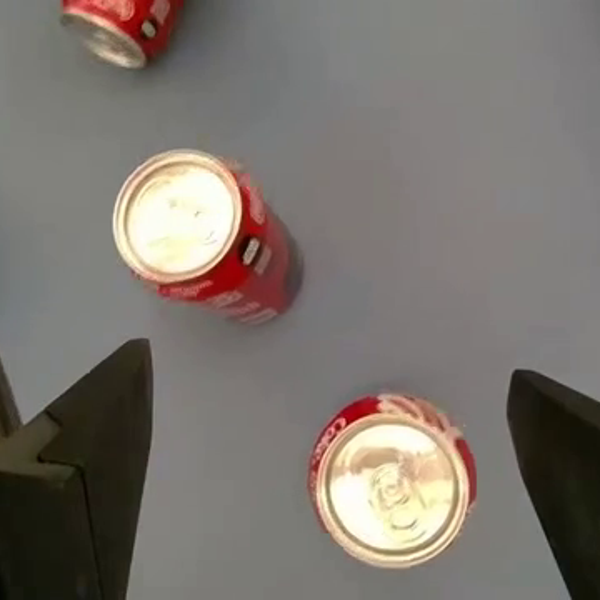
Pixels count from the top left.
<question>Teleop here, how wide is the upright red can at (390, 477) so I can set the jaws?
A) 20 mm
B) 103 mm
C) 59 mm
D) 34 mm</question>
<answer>C)</answer>
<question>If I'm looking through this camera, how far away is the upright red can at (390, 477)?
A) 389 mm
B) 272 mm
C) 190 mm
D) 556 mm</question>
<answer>C)</answer>
